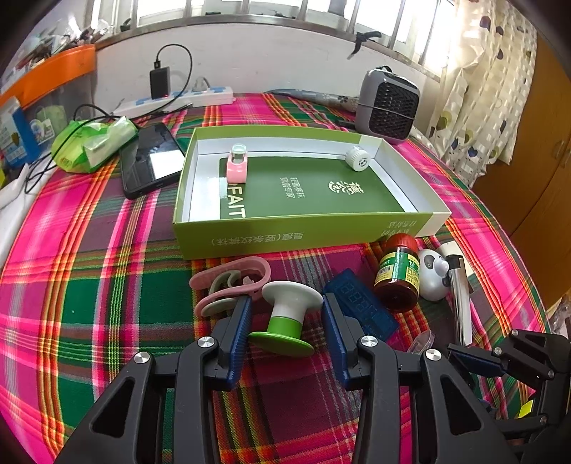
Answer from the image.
Depth reading at pixel (382,115) (inches)?
Around 11.7 in.
Which is closer to where the photo was taken from, the box located at (303,235) or the green-white spool located at (285,317)?
That's the green-white spool.
How far is pixel (463,210) from where the picture was taken (inches)?
Roughly 10.0 in.
